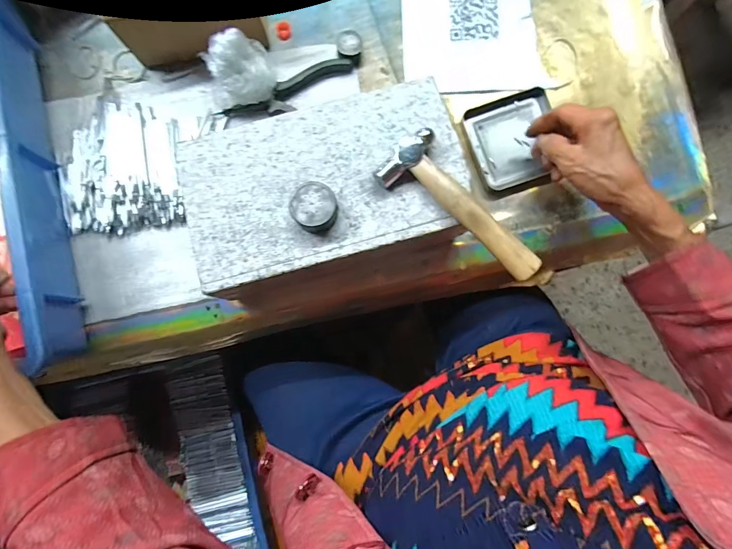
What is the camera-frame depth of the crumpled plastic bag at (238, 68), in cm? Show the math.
Opposite edges: (228, 28), (252, 104)
Physical size parallel to the image plane ~ 8.2 cm
Size in the image = sqrt((252 - 228)**2 + (104 - 28)**2) = 80 px
Focal length ~ 360 px
Distance from the camera = focal length * physical size / size in the image = 360 * 8.2 / 80 = 36.9 cm
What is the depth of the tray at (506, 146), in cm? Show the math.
Opposite edges: (465, 135), (550, 104)
Physical size parallel to the image plane ~ 10.0 cm
Size in the image = sqrt((550 - 465)**2 + (135 - 104)**2) = 90 px
Distance from the camera = focal length * physical size / size in the image = 360 * 10.0 / 90 = 40.0 cm
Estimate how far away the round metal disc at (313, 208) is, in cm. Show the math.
Opposite edges: (313, 181), (313, 234)
Physical size parallel to the image plane ~ 4.4 cm
Size in the image = 234 - 181 = 53 px
Distance from the camera = focal length * physical size / size in the image = 360 * 4.4 / 53 = 29.9 cm
